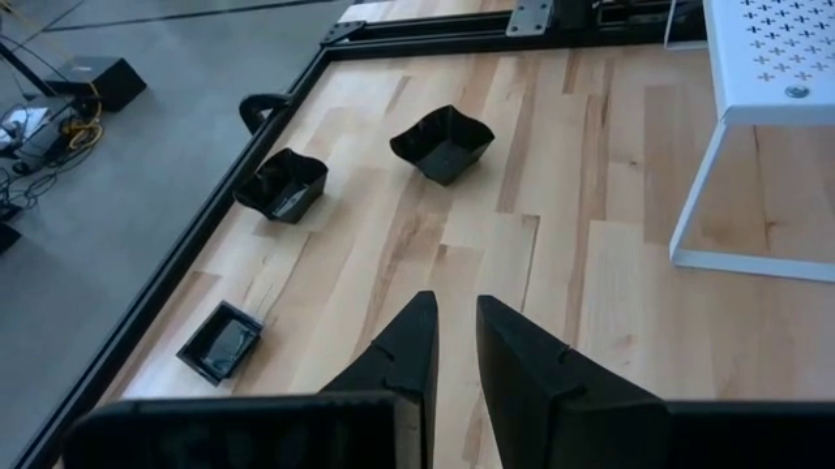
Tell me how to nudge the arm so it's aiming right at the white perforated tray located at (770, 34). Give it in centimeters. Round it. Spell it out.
right by nineteen centimetres, up by eight centimetres
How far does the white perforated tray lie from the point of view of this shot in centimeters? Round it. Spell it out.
twenty-four centimetres
